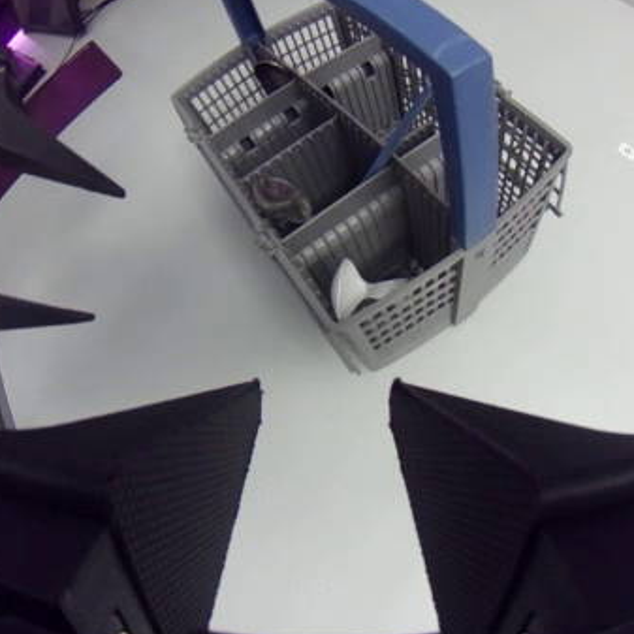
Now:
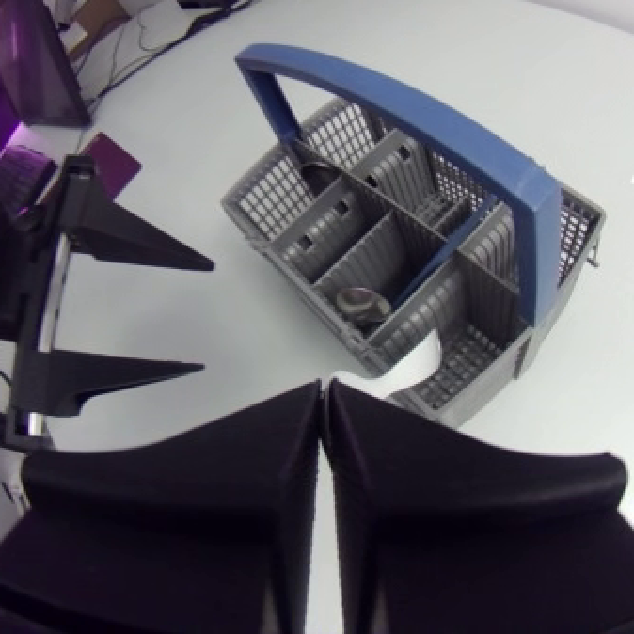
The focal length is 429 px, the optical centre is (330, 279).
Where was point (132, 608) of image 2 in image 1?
on the gripper
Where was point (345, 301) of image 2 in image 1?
[263, 196]
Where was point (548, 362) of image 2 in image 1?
[494, 314]
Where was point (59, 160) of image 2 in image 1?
[48, 66]
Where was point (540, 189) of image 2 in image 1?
[465, 55]
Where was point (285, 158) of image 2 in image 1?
[245, 62]
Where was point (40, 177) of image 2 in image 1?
[18, 82]
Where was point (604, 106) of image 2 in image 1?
[602, 72]
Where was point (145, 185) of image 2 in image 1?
[122, 93]
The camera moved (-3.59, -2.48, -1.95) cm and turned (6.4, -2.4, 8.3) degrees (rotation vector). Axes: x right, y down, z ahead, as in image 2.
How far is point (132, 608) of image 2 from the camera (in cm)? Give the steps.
Match in image 1: it moves with the camera, so can't triangulate
Depth ≈ 2.6 cm
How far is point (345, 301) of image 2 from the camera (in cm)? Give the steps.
Match in image 1: (263, 196)
Lens distortion: small
Corrected for the turn = (263, 196) rotated by (-6.4, 2.4, -8.3) degrees = (274, 254)
Parallax in x = 274 − 345 = -71 px
Pixels from centre = 274 − 330 = -56 px
Depth = (focal length × move right − pixels from centre × move ahead) / parallax = (429 × (-3.59) − (-56) × (-1.95)) / (-71) = (-1540.11 − 109.2) / (-71) = -1649.31 / (-71) = 23.2 cm
